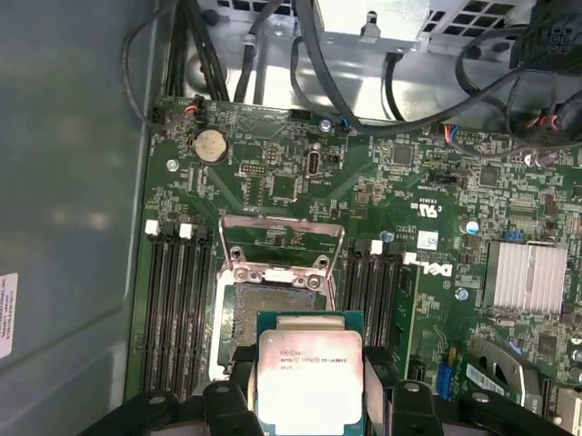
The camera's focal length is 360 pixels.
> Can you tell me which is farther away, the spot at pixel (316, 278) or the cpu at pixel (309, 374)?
the spot at pixel (316, 278)
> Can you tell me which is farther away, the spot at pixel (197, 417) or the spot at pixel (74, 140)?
the spot at pixel (74, 140)
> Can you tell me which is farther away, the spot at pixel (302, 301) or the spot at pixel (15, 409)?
the spot at pixel (302, 301)
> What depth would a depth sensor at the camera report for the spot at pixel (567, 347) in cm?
23.9 cm
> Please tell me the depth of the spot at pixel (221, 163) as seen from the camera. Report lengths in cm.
23.4 cm
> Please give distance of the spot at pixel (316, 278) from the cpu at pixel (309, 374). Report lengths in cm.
9.1 cm
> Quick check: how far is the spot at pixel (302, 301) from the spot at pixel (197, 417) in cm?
13.7 cm
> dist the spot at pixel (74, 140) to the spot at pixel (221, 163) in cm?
9.2 cm
